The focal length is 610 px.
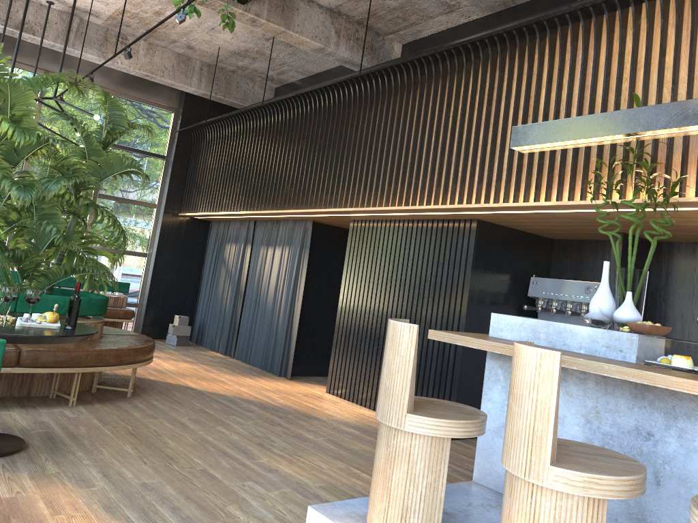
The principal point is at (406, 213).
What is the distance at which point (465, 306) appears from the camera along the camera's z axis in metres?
5.62

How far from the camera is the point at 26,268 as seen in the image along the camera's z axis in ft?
18.0

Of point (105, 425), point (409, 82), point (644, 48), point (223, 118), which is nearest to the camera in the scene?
point (644, 48)

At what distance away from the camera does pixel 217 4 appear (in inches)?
250

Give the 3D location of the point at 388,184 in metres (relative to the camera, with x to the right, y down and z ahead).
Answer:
(-0.18, -0.28, 5.99)

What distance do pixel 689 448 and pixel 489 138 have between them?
116 inches

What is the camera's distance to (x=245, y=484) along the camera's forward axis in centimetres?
363

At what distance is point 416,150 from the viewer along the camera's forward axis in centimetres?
583

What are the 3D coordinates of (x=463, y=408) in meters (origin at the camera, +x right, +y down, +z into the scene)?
(0.29, 1.00, 3.09)

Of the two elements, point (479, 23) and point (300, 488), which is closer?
point (300, 488)

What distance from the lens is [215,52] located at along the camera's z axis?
9.10 meters

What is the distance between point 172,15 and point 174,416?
3344 millimetres

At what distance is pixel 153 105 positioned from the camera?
989cm

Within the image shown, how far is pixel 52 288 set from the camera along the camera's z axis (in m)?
5.91

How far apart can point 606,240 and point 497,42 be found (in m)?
2.29

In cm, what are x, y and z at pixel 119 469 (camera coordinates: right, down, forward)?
(-171, 153, 360)

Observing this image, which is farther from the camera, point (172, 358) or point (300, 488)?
point (172, 358)

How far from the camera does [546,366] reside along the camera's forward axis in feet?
7.36

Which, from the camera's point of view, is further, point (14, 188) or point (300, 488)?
point (14, 188)

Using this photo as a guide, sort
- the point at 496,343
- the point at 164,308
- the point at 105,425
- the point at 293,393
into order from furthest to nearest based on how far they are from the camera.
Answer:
the point at 164,308, the point at 293,393, the point at 105,425, the point at 496,343

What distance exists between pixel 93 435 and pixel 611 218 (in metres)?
4.08

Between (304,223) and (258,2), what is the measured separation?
2.78 meters

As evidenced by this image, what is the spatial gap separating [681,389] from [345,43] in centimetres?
583
